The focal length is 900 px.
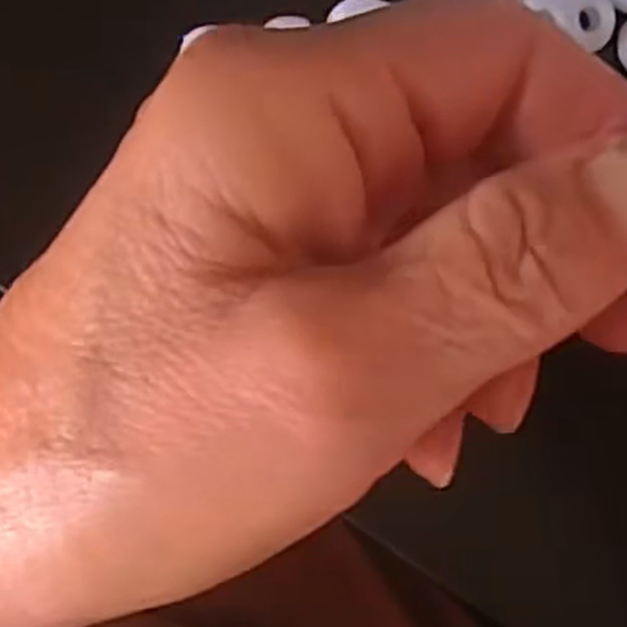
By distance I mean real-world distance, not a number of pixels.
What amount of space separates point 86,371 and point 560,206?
6.2cm

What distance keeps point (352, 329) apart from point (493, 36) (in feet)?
0.160

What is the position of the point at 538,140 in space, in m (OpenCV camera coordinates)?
(0.032, -0.025, 0.133)

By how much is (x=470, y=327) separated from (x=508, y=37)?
0.044 m

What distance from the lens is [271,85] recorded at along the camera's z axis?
0.108 meters

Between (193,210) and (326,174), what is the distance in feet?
0.056

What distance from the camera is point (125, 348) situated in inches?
4.22

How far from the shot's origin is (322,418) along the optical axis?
0.337 ft

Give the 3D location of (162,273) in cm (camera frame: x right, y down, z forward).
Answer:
(-1.8, -0.5, 10.7)

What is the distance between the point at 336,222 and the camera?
0.375 feet

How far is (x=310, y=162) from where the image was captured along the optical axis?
0.109 m

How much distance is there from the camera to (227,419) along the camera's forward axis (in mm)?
103

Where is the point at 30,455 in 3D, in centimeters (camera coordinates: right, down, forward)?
(-3.5, 1.7, 10.9)

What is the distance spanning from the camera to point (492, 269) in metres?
0.110

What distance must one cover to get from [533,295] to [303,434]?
0.032 meters

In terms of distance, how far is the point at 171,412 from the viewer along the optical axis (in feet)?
0.342

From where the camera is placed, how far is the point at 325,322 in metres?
0.103

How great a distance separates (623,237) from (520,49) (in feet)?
0.096
